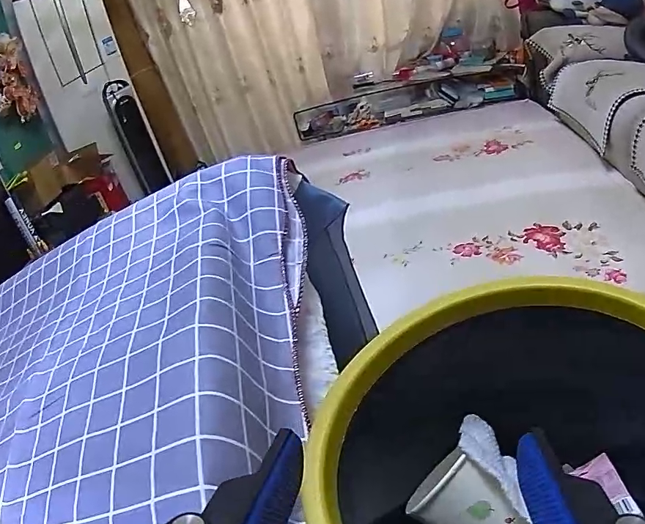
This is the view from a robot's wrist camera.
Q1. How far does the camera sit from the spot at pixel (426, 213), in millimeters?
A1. about 1353 mm

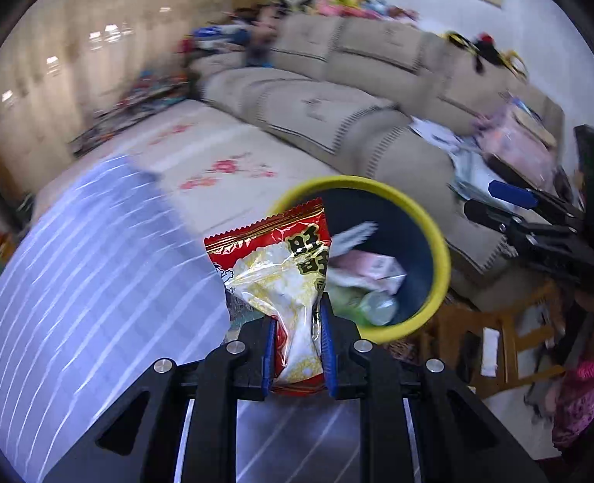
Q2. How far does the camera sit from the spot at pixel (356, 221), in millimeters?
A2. about 357 mm

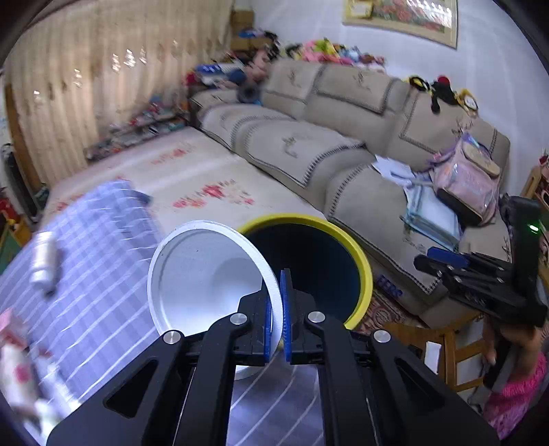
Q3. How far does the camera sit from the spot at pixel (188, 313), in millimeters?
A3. about 133 mm

